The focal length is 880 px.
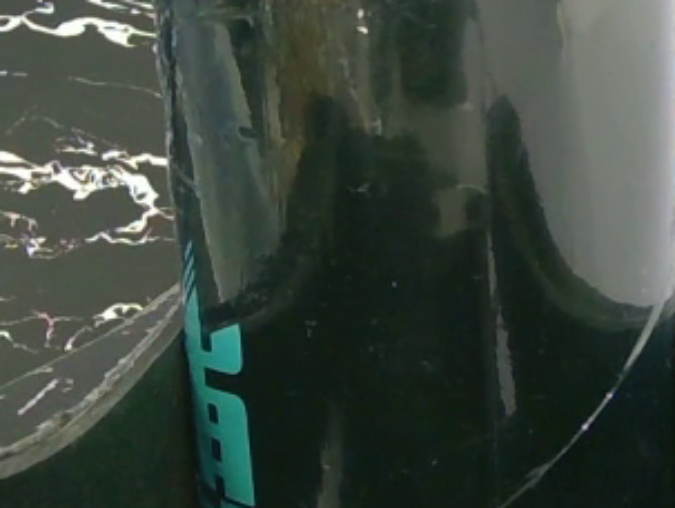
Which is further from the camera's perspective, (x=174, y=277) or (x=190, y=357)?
(x=174, y=277)

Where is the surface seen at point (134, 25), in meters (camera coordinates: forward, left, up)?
(0.583, 0.132, 0.150)

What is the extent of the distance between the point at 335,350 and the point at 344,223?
13 millimetres

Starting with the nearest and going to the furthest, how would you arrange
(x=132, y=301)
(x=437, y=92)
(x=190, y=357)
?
(x=437, y=92), (x=190, y=357), (x=132, y=301)

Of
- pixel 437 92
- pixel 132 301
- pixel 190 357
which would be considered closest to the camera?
pixel 437 92

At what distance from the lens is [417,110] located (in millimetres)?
82

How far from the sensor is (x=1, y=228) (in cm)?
43.5

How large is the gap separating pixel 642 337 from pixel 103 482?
0.197 ft

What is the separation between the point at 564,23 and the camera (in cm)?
8.3

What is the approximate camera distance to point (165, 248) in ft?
1.519

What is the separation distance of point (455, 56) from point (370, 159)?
0.042 feet

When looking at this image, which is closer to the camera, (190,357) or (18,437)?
(18,437)

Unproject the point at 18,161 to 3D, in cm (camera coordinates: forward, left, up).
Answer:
(46.6, 16.1, 4.8)

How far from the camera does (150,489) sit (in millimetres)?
103

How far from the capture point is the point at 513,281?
8.8cm

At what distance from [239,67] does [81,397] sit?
37 millimetres

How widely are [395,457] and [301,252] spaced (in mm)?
23

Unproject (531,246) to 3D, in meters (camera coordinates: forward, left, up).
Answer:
(0.087, -0.020, 0.001)

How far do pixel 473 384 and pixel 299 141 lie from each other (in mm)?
30

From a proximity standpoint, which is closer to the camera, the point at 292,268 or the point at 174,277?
the point at 292,268

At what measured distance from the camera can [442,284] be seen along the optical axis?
0.285 ft

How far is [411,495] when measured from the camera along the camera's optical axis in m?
0.093

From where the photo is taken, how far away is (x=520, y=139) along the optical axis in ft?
0.276
